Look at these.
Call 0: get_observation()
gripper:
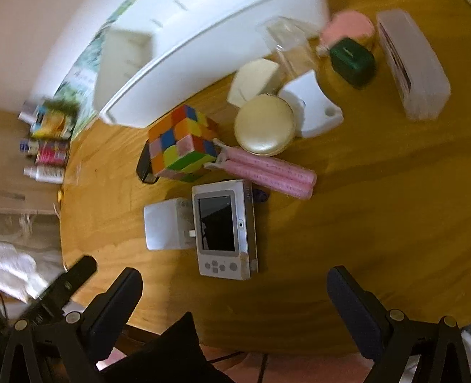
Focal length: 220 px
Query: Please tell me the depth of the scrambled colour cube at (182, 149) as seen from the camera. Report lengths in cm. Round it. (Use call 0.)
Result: ~20 cm
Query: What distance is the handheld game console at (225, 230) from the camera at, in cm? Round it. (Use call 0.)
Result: ~20 cm
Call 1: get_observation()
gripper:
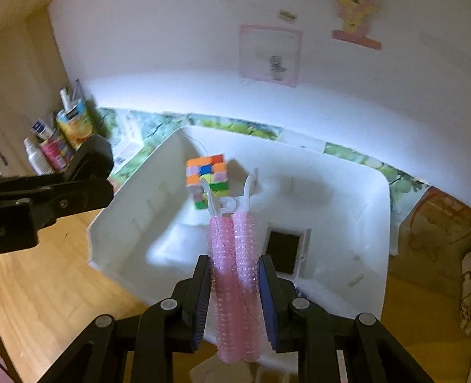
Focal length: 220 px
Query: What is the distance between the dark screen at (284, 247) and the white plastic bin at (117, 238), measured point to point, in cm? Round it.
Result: ~22 cm
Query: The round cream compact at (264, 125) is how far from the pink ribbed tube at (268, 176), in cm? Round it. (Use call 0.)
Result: ~5 cm
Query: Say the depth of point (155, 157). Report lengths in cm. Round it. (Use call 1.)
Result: ~30 cm
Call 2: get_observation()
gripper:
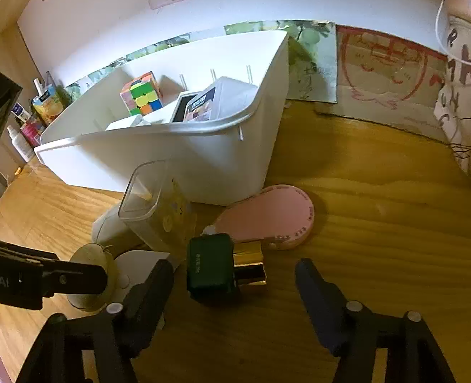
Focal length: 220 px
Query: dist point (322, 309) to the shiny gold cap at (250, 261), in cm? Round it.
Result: ~5 cm
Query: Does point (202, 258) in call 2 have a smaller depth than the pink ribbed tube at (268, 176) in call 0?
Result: Yep
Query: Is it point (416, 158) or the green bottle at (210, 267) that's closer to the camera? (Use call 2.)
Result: The green bottle at (210, 267)
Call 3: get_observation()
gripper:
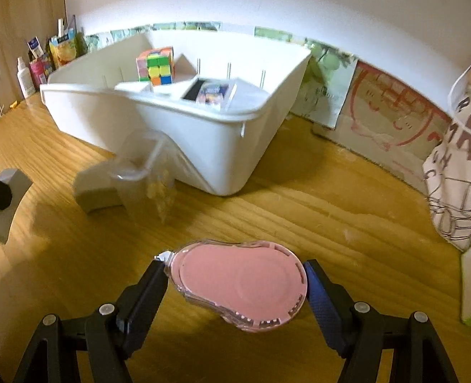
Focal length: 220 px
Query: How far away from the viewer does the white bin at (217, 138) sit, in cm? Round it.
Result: ~14 cm
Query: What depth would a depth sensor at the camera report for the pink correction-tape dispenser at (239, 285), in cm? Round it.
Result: ~11 cm
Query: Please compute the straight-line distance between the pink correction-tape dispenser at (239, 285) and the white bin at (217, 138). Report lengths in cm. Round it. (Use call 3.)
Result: ~9 cm
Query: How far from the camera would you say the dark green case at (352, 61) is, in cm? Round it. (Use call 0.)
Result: ~15 cm
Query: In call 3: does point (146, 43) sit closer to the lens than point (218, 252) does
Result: Nope
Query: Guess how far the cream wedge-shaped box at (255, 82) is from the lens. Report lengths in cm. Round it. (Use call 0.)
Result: ~21 cm
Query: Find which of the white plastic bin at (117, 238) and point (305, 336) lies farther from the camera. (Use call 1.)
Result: The white plastic bin at (117, 238)
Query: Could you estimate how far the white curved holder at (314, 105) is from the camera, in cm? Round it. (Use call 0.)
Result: ~18 cm
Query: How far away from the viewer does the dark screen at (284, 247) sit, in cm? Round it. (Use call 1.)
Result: ~26 cm
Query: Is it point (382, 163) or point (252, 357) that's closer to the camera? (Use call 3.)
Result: Point (252, 357)
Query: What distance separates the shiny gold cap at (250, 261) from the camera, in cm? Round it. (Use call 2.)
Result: ~12 cm
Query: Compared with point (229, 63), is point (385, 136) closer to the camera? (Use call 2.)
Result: Yep
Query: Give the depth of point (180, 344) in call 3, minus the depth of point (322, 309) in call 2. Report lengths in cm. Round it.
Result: 4 cm
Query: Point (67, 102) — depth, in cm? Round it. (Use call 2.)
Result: ~49 cm
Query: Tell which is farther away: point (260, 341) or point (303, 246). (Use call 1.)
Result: Point (303, 246)
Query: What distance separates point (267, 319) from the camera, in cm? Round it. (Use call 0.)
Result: ~20 cm
